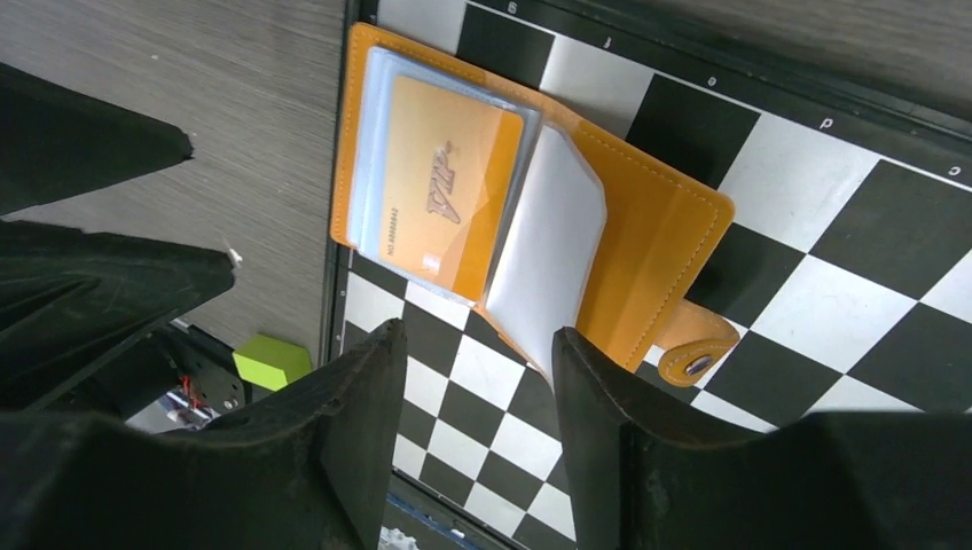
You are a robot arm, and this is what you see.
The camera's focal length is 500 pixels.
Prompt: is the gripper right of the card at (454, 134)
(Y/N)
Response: Y

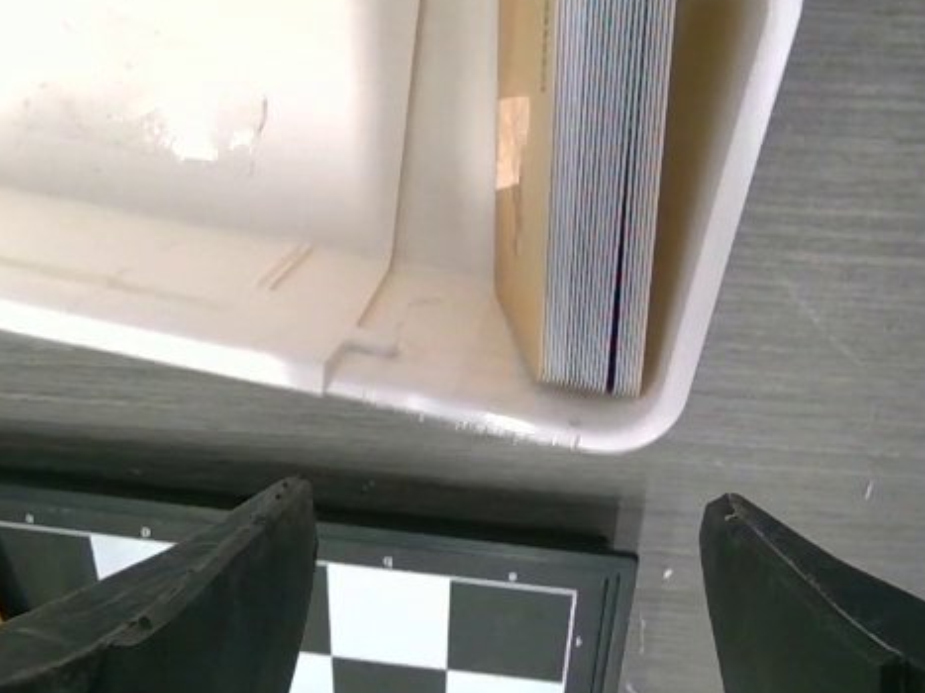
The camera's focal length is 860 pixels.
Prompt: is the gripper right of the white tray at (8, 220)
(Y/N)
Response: Y

